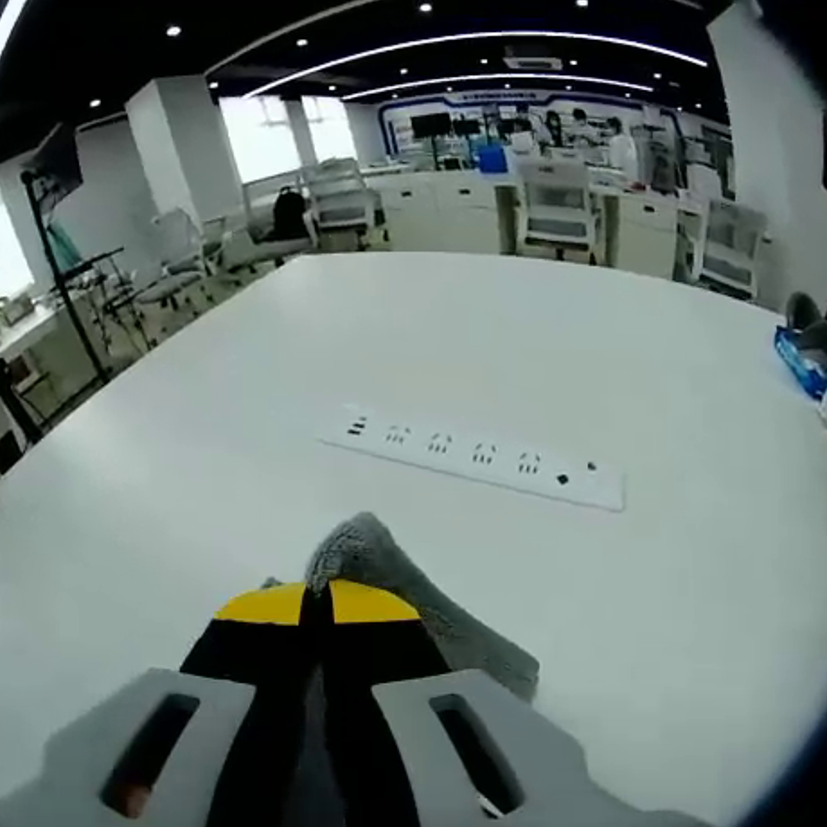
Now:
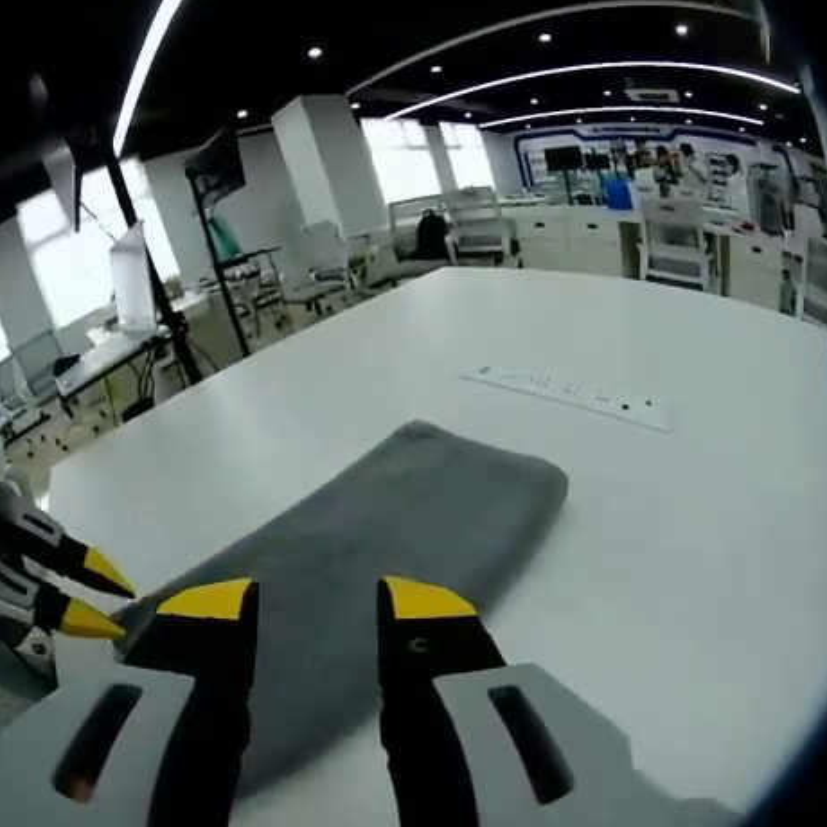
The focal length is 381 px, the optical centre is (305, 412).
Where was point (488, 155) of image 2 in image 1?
[351, 126]
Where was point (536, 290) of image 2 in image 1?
[410, 279]
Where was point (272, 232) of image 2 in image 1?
[127, 224]
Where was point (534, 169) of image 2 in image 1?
[399, 137]
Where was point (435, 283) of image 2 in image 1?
[291, 279]
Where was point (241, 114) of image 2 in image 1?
[94, 103]
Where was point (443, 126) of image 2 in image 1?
[305, 100]
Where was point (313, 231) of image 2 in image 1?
[165, 221]
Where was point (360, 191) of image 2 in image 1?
[216, 173]
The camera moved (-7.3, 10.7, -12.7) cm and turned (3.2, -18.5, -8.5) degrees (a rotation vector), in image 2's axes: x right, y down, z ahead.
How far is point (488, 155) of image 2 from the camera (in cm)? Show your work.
In image 1: (351, 126)
Lens distortion: too large to triangulate
Depth by eye ≈ 521.5 cm
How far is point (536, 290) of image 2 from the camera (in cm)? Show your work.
In image 1: (410, 279)
Lens distortion: too large to triangulate
Depth by eye ≈ 69.3 cm
